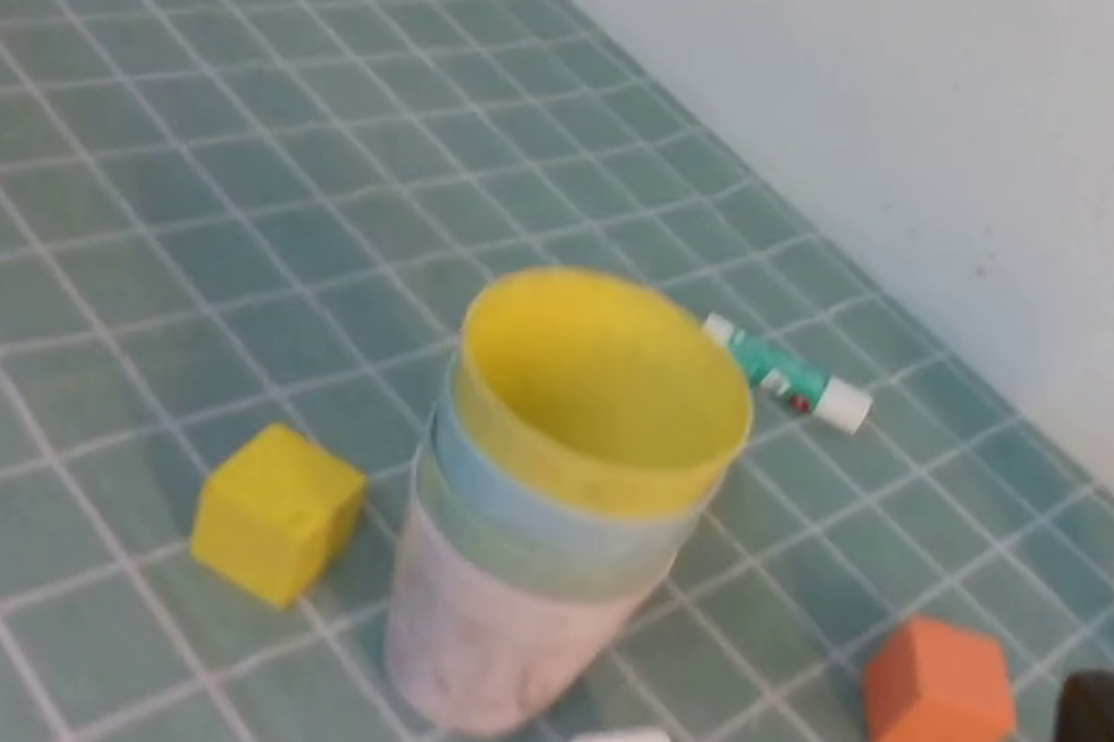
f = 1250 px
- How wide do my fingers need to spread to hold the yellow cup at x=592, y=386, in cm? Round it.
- 7 cm
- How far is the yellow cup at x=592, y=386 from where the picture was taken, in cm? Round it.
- 35 cm
